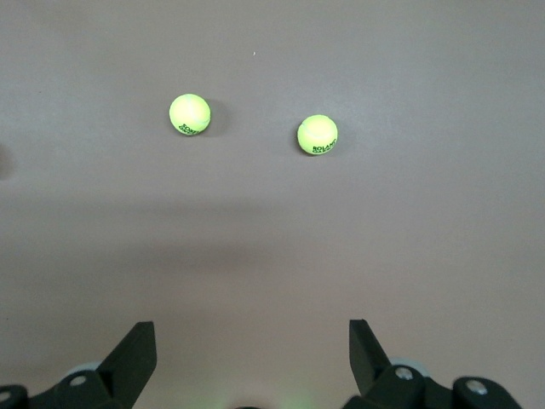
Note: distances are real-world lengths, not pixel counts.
- Euclidean the point at (232, 25)–the point at (106, 224): 17 inches
- distance from camera to the point at (232, 25): 23 inches
- the point at (268, 373) depth value: 27 inches
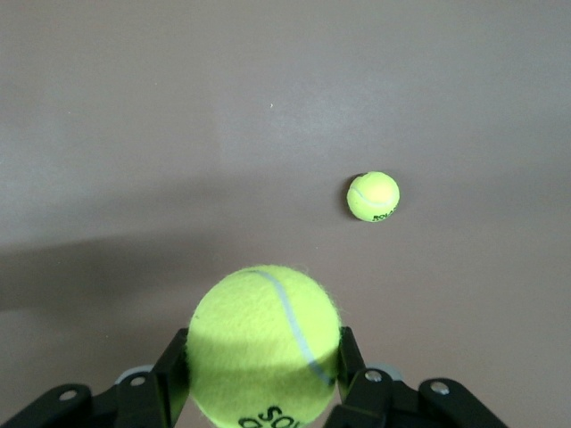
- Euclidean the point at (99, 189)–the point at (386, 132): 16 inches
- distance from camera to the point at (540, 287): 22 inches
- the point at (242, 317) depth value: 5 inches
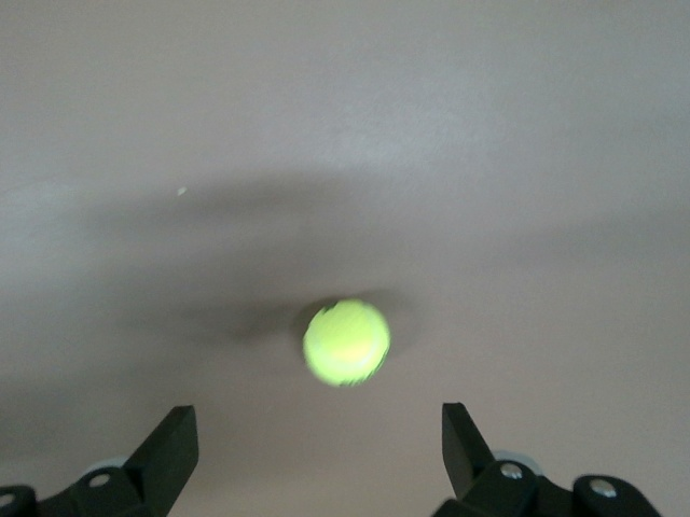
- Euclidean the point at (342, 457)–the point at (247, 490): 4 inches
- distance from camera to the point at (247, 490): 16 inches
- the point at (490, 323) depth value: 15 inches
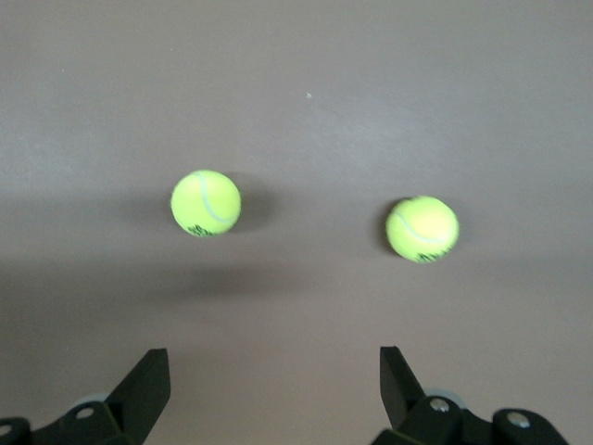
- Euclidean the point at (568, 225)–the point at (175, 416): 20 inches
- distance from camera to the point at (114, 230): 16 inches
- the point at (568, 225) depth value: 16 inches
